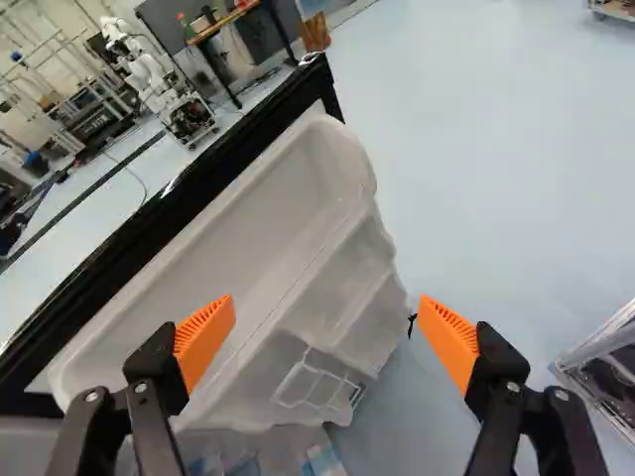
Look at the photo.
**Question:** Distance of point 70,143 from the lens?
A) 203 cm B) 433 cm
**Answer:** B)

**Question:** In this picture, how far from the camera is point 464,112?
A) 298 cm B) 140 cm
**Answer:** B)

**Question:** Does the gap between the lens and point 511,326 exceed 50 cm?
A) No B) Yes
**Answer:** B)

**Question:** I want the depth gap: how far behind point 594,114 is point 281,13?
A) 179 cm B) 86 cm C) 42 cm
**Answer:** A)

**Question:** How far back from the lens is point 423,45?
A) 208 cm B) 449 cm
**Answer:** A)

